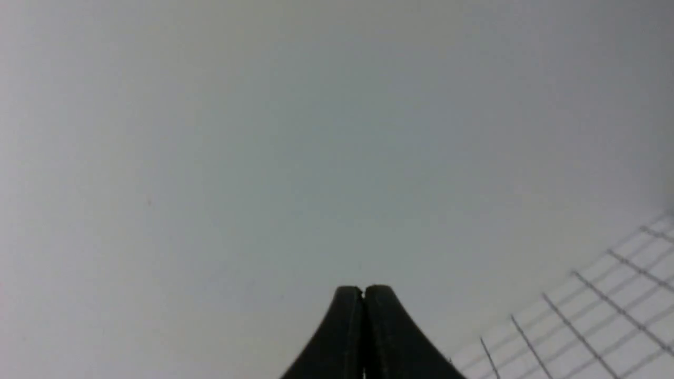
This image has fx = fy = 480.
From the camera, how far is the gridded table at pixel (606, 316)?
[a] 77.4 cm [b] 49.2 cm [c] 31.3 cm
-> [b] 49.2 cm
Looking at this photo, what's the depth of pixel (37, 169)?
[a] 51.2 cm [b] 30.6 cm
-> [a] 51.2 cm
For this photo, is pixel (339, 159) or pixel (458, 356) closer to the camera?
[a] pixel (458, 356) [b] pixel (339, 159)
-> [b] pixel (339, 159)
Is pixel (151, 31) more distant from the camera than 72 cm?
[a] No [b] Yes
-> [a] No
What is the distance between the camera and pixel (16, 119)?
[a] 94.2 cm [b] 13.4 cm [c] 49.2 cm [d] 25.7 cm
-> [c] 49.2 cm
